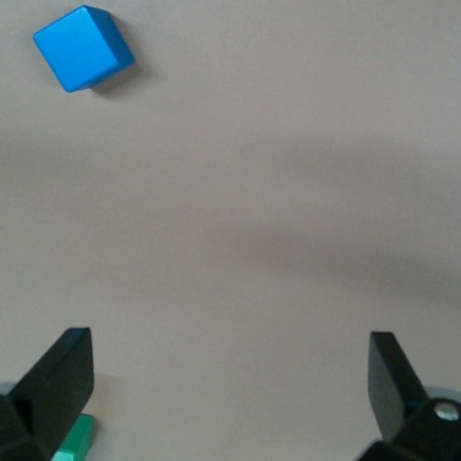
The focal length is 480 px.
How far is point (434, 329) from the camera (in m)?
0.48
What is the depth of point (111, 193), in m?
0.44
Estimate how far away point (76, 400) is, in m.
0.14
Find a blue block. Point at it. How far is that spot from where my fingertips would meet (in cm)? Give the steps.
Where the fingertips would meet: pixel (236, 342), depth ≈ 16.4 cm
Blue block: pixel (83, 47), depth ≈ 35.9 cm
Forward = object depth − fingertip depth = 35.9 − 16.4 = 19.5 cm
Right of the fingertips ≈ -12.9 cm
Down from the fingertips ≈ -15.4 cm
Total distance = √(forward² + right² + down²) = √(19.5² + (-12.9)² + (-15.4)²) = 28.0 cm
